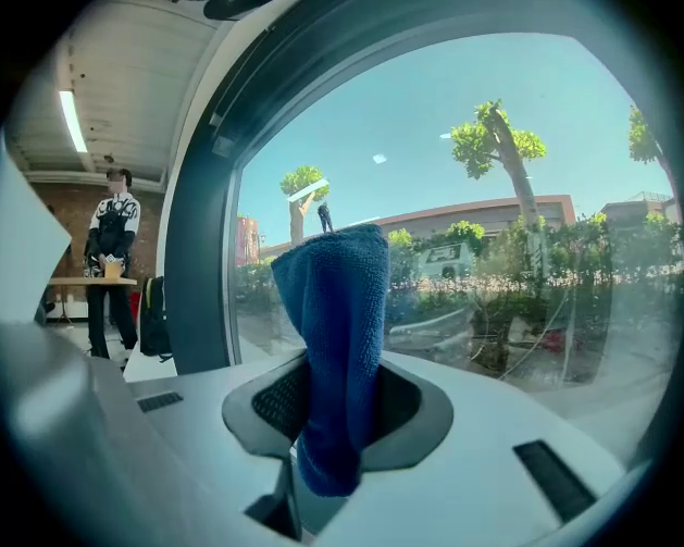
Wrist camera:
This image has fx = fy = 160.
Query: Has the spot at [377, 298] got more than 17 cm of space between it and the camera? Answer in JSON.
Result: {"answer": false}
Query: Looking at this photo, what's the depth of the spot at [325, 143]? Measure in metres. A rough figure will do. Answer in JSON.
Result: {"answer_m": 0.19}
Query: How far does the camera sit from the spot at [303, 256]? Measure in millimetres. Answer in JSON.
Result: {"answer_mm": 89}
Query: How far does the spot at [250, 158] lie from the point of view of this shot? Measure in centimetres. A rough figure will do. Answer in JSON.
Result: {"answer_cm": 30}
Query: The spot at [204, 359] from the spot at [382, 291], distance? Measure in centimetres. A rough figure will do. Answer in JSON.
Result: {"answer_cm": 40}
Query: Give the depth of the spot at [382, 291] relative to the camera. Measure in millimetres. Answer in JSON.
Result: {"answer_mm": 73}
